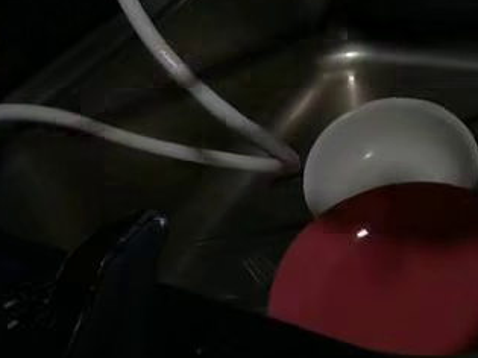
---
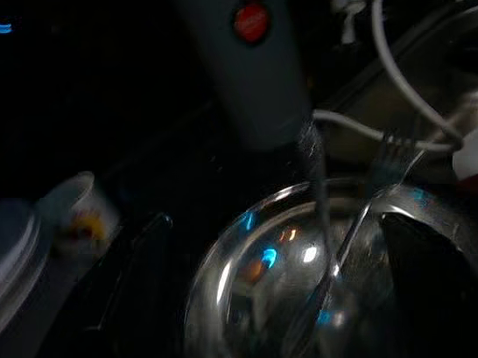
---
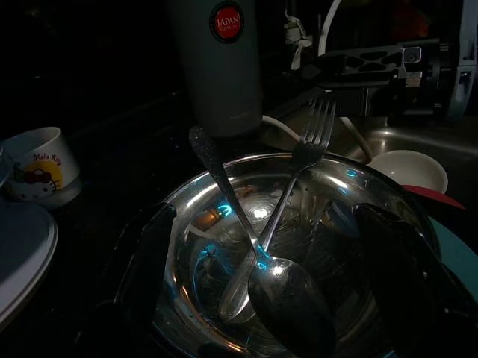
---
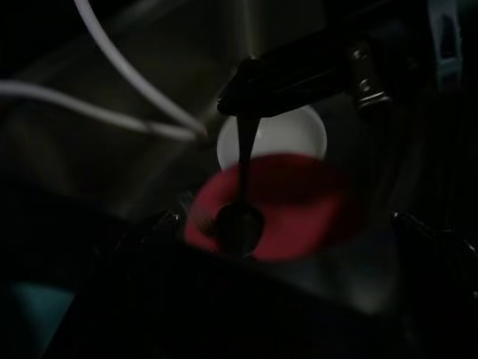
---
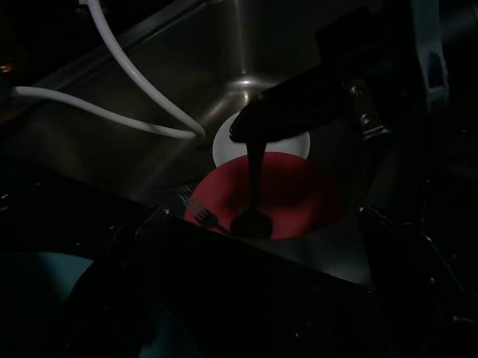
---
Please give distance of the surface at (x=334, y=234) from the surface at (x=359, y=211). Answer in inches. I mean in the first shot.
0.9
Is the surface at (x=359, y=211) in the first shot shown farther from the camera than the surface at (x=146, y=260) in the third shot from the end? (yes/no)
Yes
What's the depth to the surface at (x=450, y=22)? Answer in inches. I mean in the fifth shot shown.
5.3
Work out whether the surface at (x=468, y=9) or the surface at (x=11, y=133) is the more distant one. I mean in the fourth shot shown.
surface at (x=11, y=133)
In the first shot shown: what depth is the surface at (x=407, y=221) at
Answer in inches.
14.4
